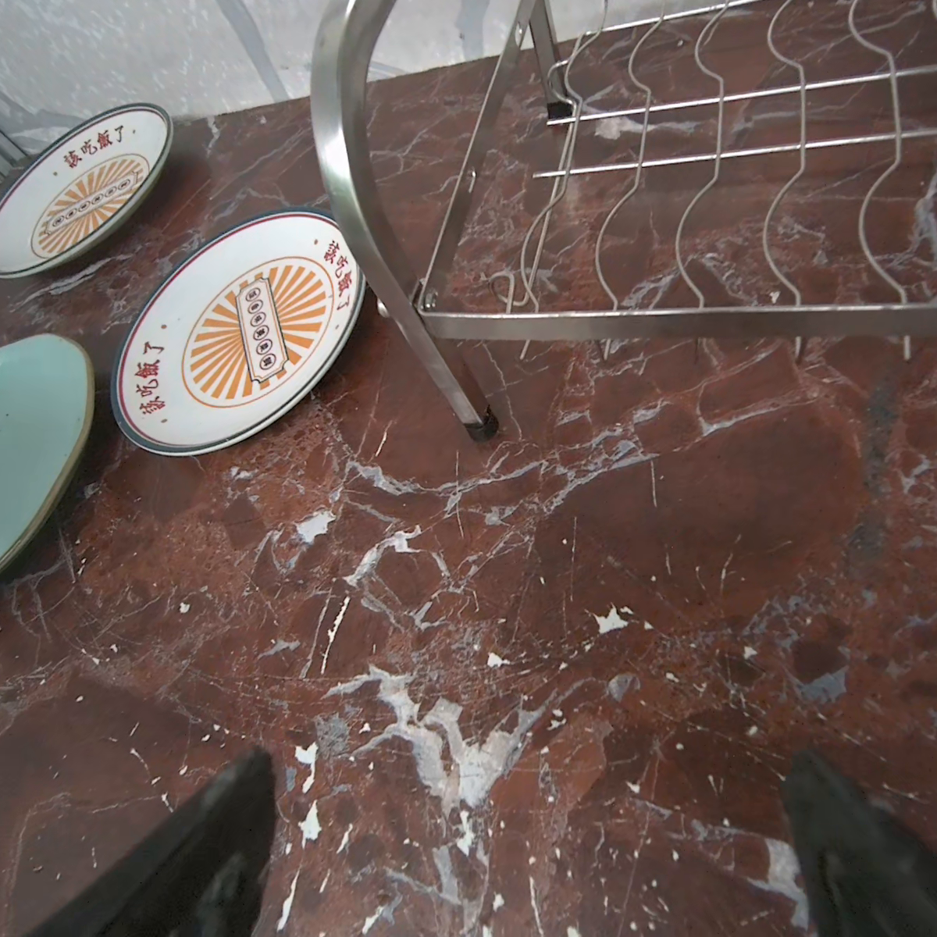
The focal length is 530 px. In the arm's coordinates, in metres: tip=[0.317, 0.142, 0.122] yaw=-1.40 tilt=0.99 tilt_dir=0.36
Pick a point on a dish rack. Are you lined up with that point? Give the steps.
Dish rack: pixel (920, 167)
Where the gripper would land if it went straight down: (613, 778)
Gap right in the picture ≈ 0.174 m
Gap up in the picture ≈ 0.253 m
Picture right, in the arm's axes = (cos(yaw), sin(yaw)) = (cos(-1.40), sin(-1.40)) = (0.170, -0.985)
Picture up, in the arm's axes = (-sin(yaw), cos(yaw)) = (0.985, 0.170)
Move = gap right × picture right + gap up × picture up = 0.174 × (0.170, -0.985) + 0.253 × (0.985, 0.170) = (0.279, -0.128) m
Target = tip + move = (0.317, 0.142) + (0.279, -0.128) = (0.596, 0.014) m
Distance to move = √(0.279² + (-0.128)²) = 0.307 m
Lined up (within 0.02 m)? 0.307 ≥ 0.02, so no
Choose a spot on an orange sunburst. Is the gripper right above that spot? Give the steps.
Orange sunburst: pixel (217, 372)
Where the gripper would land if it went straight down: (613, 778)
Gap right in the picture ≈ -0.233 m
Gap up in the picture ≈ 0.208 m
Picture right, in the arm's axes = (cos(yaw), sin(yaw)) = (cos(-1.40), sin(-1.40)) = (0.170, -0.985)
Picture up, in the arm's axes = (-sin(yaw), cos(yaw)) = (0.985, 0.170)
Move = gap right × picture right + gap up × picture up = -0.233 × (0.170, -0.985) + 0.208 × (0.985, 0.170) = (0.165, 0.265) m
Target = tip + move = (0.317, 0.142) + (0.165, 0.265) = (0.482, 0.407) m
Distance to move = √(0.165² + 0.265²) = 0.312 m
Lined up (within 0.02 m)? 0.312 ≥ 0.02, so no
